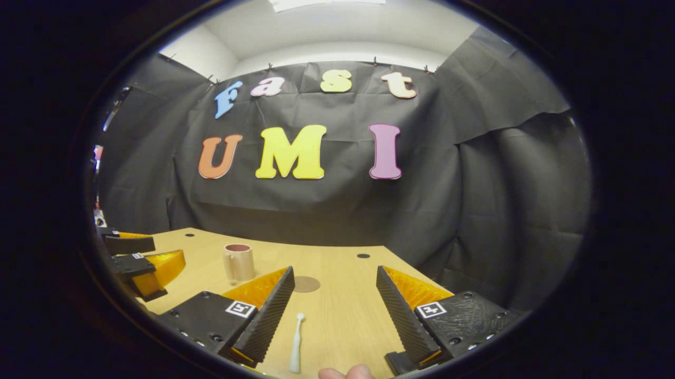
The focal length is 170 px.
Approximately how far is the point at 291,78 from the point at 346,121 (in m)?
0.608

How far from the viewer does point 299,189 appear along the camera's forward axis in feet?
2.529

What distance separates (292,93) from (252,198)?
0.763 meters

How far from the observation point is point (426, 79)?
0.844 metres

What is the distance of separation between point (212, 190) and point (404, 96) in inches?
52.49

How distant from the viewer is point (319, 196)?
2.504 feet

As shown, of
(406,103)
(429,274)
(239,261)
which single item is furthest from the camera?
(406,103)

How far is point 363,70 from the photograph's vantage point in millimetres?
906

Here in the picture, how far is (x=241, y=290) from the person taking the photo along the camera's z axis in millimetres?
86

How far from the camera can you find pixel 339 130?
81.6 cm

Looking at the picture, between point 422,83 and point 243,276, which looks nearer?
point 243,276

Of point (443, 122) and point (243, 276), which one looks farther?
point (443, 122)

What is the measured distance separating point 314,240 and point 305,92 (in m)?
0.977

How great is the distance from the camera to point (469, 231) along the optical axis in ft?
2.107

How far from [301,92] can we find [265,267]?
1069 millimetres

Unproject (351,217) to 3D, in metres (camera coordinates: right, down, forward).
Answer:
(0.058, 0.117, 0.775)

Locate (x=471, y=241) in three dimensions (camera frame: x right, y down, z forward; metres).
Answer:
(0.656, 0.265, 0.617)

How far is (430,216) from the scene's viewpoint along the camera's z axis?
0.745 m

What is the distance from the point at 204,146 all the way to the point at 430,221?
1465 mm

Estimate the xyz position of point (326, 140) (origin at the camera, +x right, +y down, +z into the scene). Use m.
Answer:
(-0.064, -0.307, 0.808)

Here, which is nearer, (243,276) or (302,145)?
(243,276)

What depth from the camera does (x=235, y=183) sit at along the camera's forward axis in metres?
0.780

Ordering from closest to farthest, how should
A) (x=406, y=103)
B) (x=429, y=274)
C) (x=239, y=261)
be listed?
(x=239, y=261) < (x=429, y=274) < (x=406, y=103)
